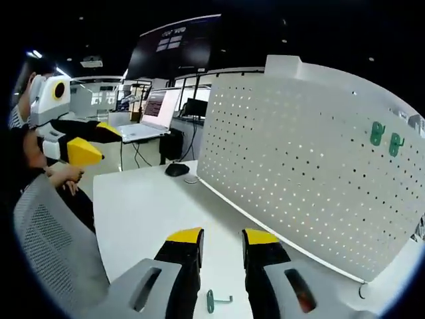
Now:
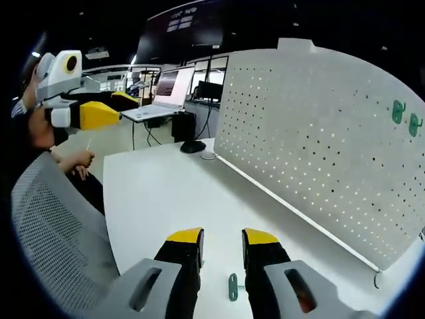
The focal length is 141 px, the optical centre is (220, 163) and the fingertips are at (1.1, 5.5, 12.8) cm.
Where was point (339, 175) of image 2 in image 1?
[314, 199]
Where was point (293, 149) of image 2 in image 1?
[269, 175]
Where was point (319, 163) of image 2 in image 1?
[295, 188]
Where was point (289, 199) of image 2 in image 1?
[267, 221]
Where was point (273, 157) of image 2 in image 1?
[251, 182]
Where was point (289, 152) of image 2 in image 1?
[266, 178]
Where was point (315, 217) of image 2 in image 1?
[293, 238]
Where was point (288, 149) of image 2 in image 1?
[265, 175]
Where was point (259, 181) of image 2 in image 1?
[239, 205]
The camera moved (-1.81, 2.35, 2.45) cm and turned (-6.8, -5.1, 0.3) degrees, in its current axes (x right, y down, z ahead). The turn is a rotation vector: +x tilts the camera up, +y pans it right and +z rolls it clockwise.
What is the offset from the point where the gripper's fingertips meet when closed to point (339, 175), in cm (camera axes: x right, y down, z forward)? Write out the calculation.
Same point in image 1: (314, 199)
Lens distortion: too large to triangulate
Estimated depth ≈ 20.4 cm
Right of the camera ≈ 23.5 cm
Down from the camera ≈ 2.5 cm
From the fingertips = (right, down, depth) - fingertips = (23.5, 2.5, 20.4) - (1.1, 5.5, 12.8) = (22.4, -3.0, 7.6) cm
If I closed now, would that point be between the fingertips? no
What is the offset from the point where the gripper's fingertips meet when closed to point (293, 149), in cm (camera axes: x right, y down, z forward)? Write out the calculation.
Same point in image 1: (269, 175)
Lens distortion: too large to triangulate
Estimated depth ≈ 28.0 cm
Right of the camera ≈ 16.1 cm
Down from the camera ≈ -3.0 cm
From the fingertips = (right, down, depth) - fingertips = (16.1, -3.0, 28.0) - (1.1, 5.5, 12.8) = (15.0, -8.5, 15.2) cm
If I closed now, would that point be between the fingertips? no
